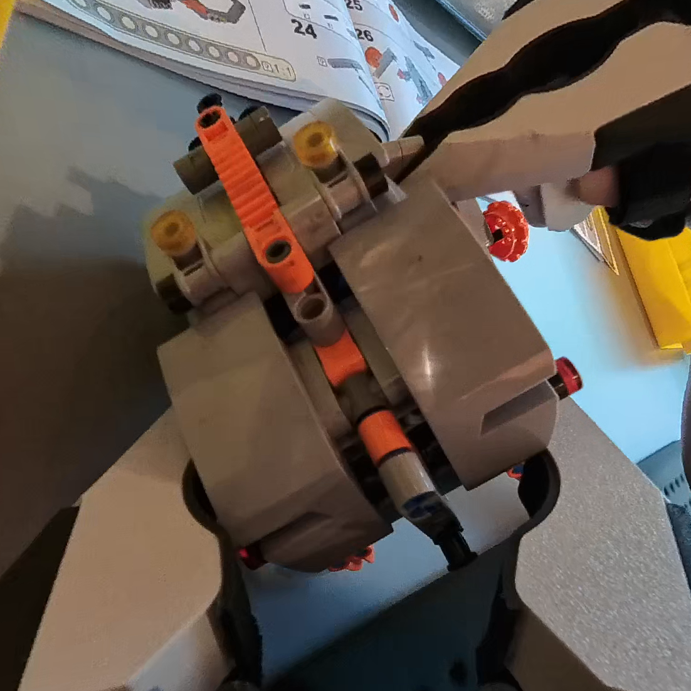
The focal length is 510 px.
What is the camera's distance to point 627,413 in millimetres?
453

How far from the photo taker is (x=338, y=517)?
89mm

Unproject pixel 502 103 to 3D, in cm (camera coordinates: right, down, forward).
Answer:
(5.4, -7.9, 18.1)

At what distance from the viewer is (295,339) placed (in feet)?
0.336

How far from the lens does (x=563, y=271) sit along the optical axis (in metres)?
0.464

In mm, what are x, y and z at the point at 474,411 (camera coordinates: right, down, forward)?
(22, 11, 84)

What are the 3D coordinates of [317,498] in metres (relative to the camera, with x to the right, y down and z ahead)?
(-0.005, 0.027, 0.086)

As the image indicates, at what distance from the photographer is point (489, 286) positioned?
8.8 cm

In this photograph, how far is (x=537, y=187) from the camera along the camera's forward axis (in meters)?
0.181

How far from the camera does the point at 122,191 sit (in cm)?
17.6

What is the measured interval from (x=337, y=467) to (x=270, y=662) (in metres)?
0.095

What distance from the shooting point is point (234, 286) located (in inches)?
4.03

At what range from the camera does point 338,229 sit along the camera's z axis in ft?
0.330

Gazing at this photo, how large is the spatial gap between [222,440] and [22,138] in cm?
12.3
